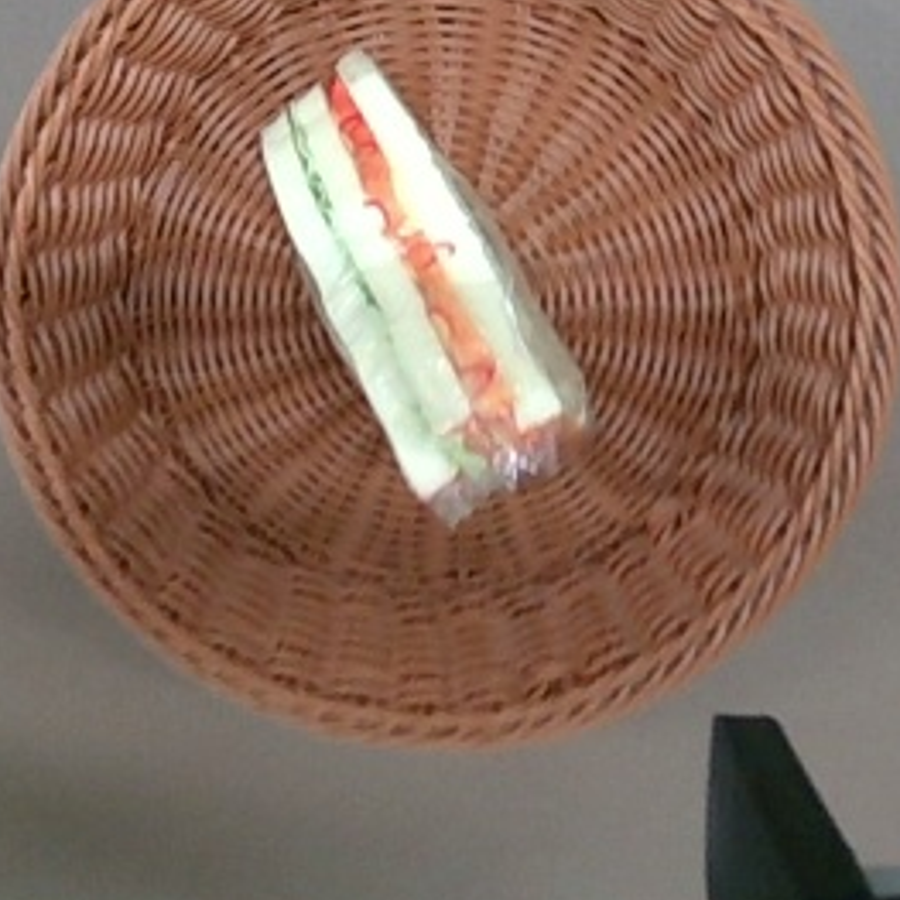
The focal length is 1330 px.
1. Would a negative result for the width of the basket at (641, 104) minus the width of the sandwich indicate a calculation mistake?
yes
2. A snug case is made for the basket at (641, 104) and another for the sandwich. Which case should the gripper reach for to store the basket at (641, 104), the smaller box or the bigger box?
the bigger box
